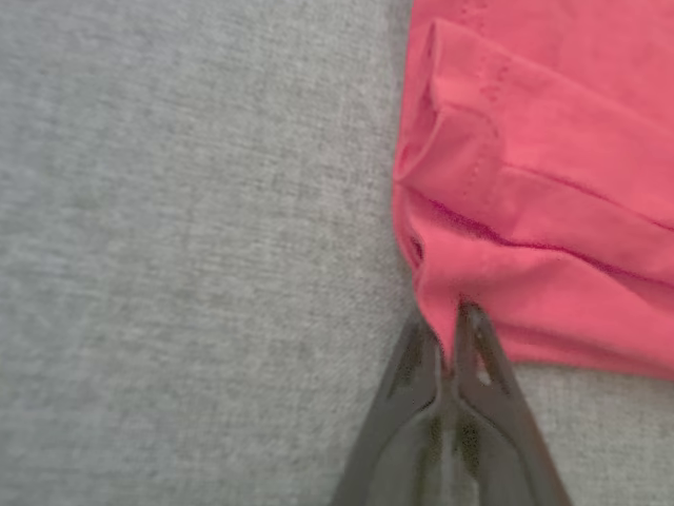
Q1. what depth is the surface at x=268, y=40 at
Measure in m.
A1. approximately 0.118 m

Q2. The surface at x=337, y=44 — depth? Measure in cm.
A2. approximately 12.1 cm

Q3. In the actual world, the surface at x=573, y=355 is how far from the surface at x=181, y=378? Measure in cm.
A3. approximately 7.4 cm

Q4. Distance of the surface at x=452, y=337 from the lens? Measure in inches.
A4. approximately 3.5 in

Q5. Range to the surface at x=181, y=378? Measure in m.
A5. approximately 0.089 m

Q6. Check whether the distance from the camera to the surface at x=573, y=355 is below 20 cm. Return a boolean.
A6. true

